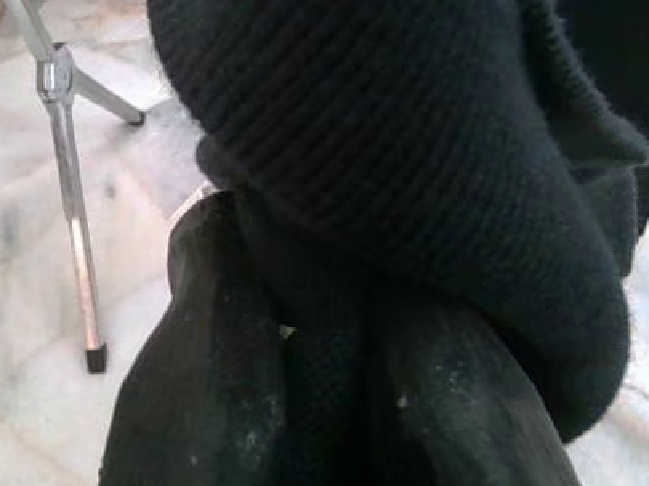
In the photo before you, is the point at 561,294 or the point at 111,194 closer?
the point at 561,294

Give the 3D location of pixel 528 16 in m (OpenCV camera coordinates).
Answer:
(0.020, -0.022, 0.065)

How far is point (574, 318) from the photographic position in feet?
0.243

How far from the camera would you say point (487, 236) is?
63 millimetres

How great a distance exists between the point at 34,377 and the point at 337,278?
83.4 centimetres

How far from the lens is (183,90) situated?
59 millimetres

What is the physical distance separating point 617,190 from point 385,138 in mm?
50

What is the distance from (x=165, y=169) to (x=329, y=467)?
3.176ft

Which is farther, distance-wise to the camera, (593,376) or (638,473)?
(638,473)

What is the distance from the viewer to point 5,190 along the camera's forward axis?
0.953 meters

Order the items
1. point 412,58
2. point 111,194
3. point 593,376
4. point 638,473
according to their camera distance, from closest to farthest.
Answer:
point 412,58
point 593,376
point 638,473
point 111,194

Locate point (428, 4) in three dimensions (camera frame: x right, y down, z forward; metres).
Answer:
(0.009, -0.020, 0.054)

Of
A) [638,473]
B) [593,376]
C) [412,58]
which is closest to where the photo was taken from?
[412,58]

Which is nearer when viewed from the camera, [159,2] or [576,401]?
[159,2]

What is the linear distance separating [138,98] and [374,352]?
1.097 m

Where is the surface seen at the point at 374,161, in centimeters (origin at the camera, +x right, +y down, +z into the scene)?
(0.4, -0.7, 5.7)

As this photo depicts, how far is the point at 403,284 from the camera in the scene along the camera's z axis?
0.068 m

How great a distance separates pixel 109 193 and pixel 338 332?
37.62 inches

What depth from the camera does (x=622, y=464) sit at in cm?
77.2

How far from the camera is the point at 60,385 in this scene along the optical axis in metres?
0.788

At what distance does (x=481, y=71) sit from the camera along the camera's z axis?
0.058m

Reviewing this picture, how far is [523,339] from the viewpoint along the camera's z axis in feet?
0.244
